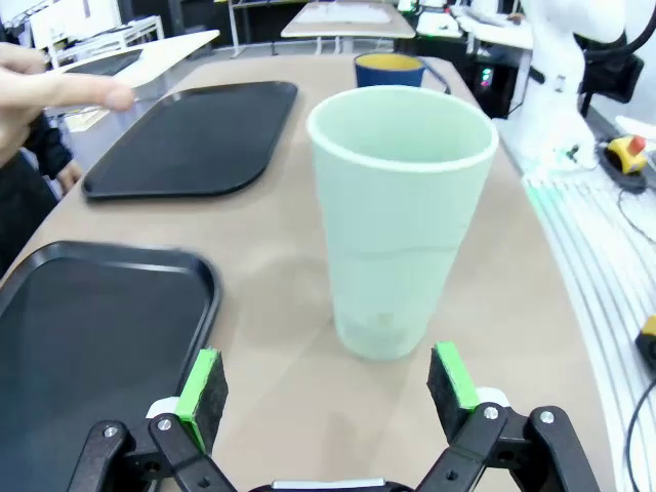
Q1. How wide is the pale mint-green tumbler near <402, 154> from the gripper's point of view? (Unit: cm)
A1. approx. 7.3 cm

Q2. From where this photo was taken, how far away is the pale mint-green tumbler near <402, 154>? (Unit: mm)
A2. approx. 211 mm

